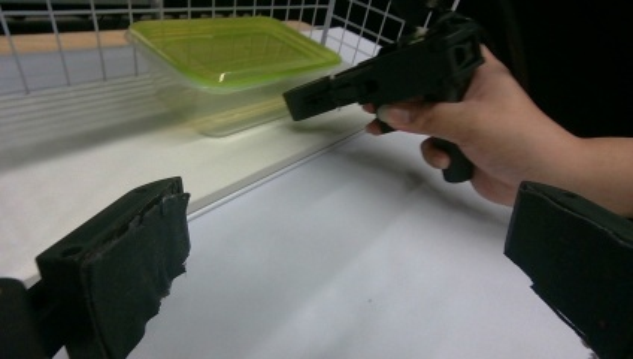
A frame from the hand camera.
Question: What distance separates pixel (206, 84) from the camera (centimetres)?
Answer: 20.7 centimetres

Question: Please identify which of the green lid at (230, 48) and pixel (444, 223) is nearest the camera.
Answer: pixel (444, 223)

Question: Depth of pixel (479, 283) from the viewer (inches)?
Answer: 8.4 inches

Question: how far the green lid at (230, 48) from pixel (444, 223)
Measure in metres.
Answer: 0.250 metres

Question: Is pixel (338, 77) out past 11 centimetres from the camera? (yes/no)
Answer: yes

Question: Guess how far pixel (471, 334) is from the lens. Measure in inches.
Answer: 7.2 inches

